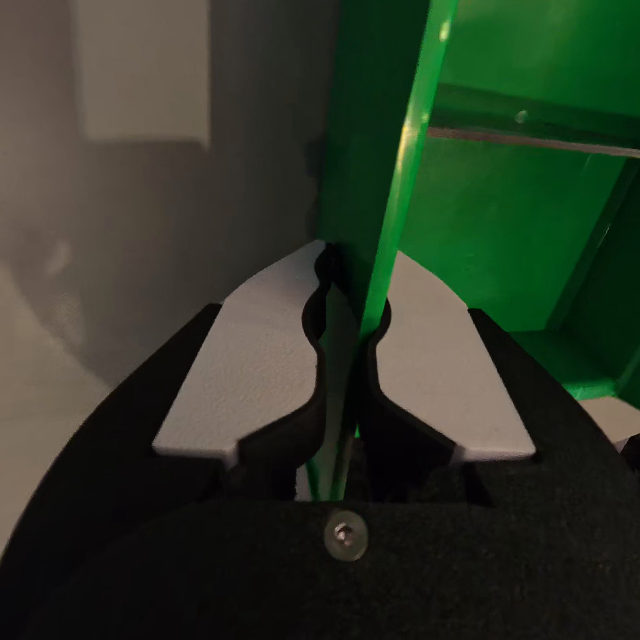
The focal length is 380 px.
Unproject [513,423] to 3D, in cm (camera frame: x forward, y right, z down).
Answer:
(6.8, 3.5, 1.8)

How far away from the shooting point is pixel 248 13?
0.401 ft

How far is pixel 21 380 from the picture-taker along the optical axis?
0.19 meters

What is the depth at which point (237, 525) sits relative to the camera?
5.5cm

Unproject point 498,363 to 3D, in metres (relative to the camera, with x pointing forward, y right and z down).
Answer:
(0.079, 0.038, 0.008)

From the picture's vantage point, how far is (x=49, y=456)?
0.22 metres

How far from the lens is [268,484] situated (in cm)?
7.6

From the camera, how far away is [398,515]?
0.180 feet

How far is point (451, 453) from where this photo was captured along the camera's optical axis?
0.214 feet

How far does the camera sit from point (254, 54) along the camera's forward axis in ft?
0.42

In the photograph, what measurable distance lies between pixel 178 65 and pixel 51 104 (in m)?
0.04

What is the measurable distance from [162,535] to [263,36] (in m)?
0.15

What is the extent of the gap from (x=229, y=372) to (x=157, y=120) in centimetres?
11.0

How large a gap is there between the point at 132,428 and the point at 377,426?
1.70 inches

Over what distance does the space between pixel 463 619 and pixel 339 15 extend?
0.548 ft

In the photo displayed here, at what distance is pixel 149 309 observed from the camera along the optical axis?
18.3 cm

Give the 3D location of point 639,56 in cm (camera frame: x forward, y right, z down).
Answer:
(14.3, 14.3, -11.7)
